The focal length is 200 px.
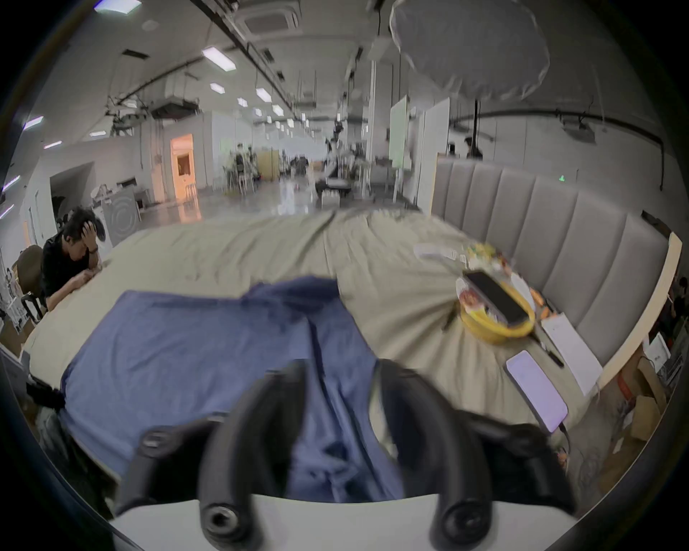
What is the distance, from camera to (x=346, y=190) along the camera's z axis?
3721mm

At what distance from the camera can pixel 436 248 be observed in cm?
64.4

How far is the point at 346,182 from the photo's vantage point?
3707mm

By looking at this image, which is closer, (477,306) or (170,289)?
(477,306)

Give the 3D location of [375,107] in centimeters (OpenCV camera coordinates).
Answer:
(86.5, -473.8, 440.5)

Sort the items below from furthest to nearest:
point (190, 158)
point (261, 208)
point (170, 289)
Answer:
point (190, 158), point (261, 208), point (170, 289)

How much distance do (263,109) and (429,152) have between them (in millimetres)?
6409

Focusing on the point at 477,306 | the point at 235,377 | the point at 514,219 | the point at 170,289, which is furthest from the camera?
the point at 514,219

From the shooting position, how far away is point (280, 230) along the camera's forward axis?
29.90 inches

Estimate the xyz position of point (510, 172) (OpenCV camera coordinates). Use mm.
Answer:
(572, -358, 487)

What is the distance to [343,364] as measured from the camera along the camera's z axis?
28.1cm

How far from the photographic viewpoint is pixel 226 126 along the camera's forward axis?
5.175 meters

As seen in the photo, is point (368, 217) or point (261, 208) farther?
point (261, 208)

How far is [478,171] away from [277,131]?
7.575 meters

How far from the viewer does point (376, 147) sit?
4971 millimetres

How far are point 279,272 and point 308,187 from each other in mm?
5085

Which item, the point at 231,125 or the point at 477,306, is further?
the point at 231,125

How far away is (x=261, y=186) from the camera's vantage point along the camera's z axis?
5648 mm

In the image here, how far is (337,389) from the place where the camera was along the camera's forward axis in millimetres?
246

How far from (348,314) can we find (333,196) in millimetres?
3273

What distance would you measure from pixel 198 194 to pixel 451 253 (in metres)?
7.393

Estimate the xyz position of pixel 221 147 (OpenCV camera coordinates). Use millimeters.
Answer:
(-4222, -4397, 5278)

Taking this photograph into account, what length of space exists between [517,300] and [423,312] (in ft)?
0.709
